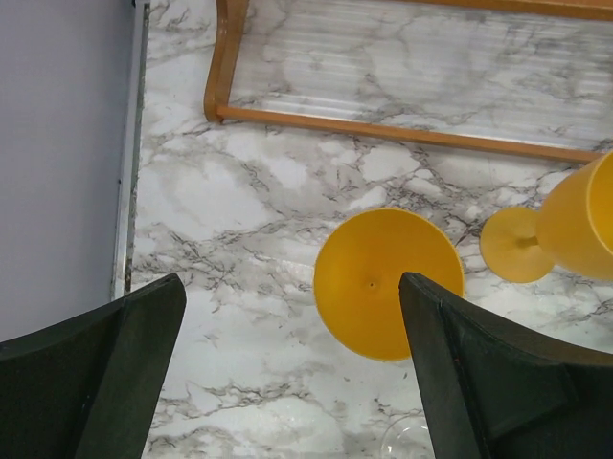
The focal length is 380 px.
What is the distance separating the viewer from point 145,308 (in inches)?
4.42

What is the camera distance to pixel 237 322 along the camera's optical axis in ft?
1.215

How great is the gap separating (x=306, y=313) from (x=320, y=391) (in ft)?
0.245

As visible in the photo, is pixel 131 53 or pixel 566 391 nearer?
pixel 566 391

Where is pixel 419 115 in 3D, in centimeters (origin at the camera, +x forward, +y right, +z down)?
(39.1, 11.4, -12.5)

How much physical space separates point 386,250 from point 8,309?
297mm

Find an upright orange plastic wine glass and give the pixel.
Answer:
[388, 281]

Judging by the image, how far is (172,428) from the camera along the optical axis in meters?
0.359

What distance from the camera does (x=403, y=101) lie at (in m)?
0.394

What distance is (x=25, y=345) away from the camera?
0.078 metres

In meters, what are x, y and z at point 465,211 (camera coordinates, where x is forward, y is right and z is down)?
(0.373, 0.155, -0.023)

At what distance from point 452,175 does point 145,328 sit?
0.342 m

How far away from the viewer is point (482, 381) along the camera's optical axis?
0.082 meters

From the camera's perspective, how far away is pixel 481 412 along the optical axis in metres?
0.082

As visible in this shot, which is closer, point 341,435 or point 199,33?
point 341,435

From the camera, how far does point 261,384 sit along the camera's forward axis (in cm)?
36.0

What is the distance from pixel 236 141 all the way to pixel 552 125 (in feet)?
1.074

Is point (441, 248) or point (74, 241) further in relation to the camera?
point (74, 241)
